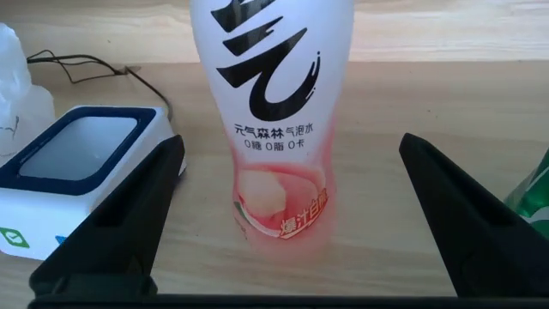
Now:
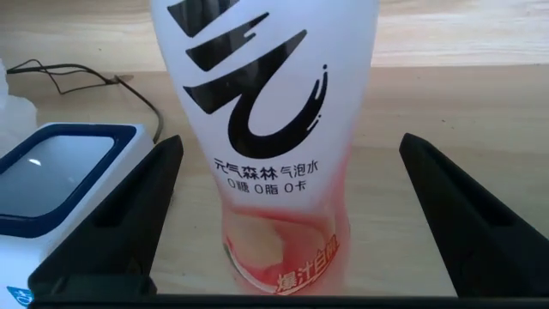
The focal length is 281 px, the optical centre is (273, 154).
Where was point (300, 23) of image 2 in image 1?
[302, 20]
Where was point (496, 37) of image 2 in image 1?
[483, 34]
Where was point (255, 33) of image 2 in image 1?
[273, 30]
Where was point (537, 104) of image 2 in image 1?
[516, 96]
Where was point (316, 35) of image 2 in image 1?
[313, 31]
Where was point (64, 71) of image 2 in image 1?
[76, 62]
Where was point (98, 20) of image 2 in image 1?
[108, 13]
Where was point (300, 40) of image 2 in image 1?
[302, 35]
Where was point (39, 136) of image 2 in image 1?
[70, 118]
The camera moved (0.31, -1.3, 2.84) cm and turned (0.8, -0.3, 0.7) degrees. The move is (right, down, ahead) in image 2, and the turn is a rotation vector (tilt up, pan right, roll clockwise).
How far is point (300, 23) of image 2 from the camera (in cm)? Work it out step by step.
Match in image 1: (302, 20)
Lens distortion: small
With the camera's turn undone = (302, 20) rotated by (-0.8, 0.3, -0.7) degrees = (302, 24)
Parallax in x = 302 − 300 = 2 px, too small to triangulate
Estimated depth ≈ 5.7 cm
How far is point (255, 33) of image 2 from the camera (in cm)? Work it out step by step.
Match in image 1: (273, 30)
Lens distortion: small
With the camera's turn undone = (273, 30) rotated by (-0.8, 0.3, -0.7) degrees = (273, 35)
Parallax in x = 273 − 255 = 18 px
Pixels from centre = 273 − 273 = 0 px
Depth = (focal length × move right − pixels from centre × move ahead) ÷ parallax = (281 × 0.31 − 0 × 2.84) ÷ 18 = (87.11 − 0) ÷ 18 = 87.11 ÷ 18 = 4.8 cm
